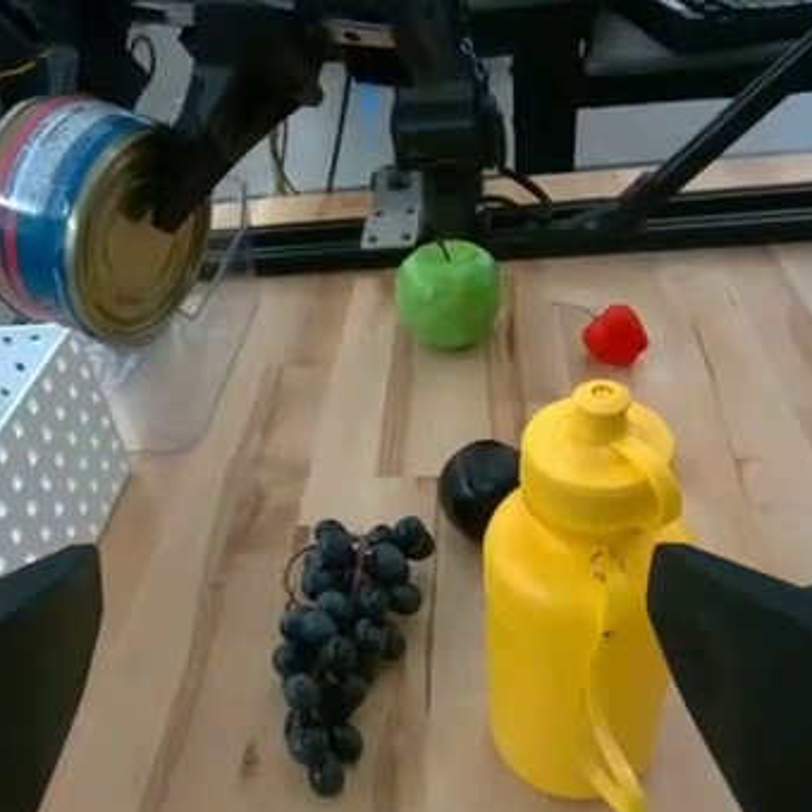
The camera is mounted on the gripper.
If the green apple is ranked as more distant from the camera than the yellow bottle @ <581, 524>, is that ranking wrong or correct?
A: correct
B: wrong
A
If the yellow bottle @ <581, 524> gets towed away from the middle of the image, which side goes first, left or right?
A: left
B: right
B
A laser rangefinder at the camera fires one pulse that strikes both the yellow bottle @ <581, 524> and the green apple. Does the reflection off the yellow bottle @ <581, 524> come back earlier?
A: no
B: yes
B
